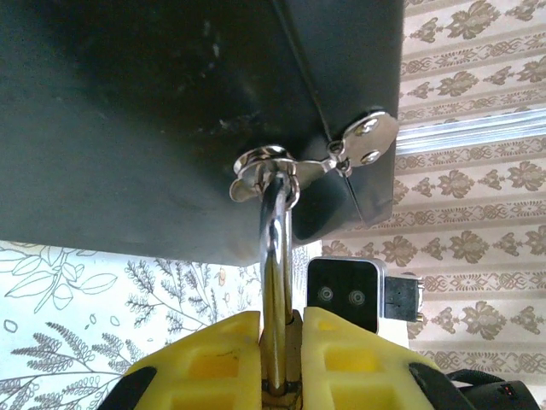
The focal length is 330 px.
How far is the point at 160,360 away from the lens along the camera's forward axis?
0.066 meters

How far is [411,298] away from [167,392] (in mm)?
152

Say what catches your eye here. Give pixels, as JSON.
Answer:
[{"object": "dark box", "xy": [153, 111]}]

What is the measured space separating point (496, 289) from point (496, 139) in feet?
1.087

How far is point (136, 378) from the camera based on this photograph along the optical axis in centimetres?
6.0

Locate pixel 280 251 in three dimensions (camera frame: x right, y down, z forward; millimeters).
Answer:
(1, 10, 70)

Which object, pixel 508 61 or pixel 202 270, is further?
pixel 508 61

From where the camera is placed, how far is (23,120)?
0.187ft

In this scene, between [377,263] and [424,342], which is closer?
[377,263]

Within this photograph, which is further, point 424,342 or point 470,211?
point 470,211

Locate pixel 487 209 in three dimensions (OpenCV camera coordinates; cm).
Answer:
(44.1, 0.9, 68.6)

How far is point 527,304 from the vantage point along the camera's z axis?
0.605 metres

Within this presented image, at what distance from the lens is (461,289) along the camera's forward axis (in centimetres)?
64.7

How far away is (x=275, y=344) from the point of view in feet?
0.234

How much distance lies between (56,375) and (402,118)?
75.4 centimetres

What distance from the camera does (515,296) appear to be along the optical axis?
615 mm

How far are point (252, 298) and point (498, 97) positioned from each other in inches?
26.02

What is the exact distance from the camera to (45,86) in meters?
0.051
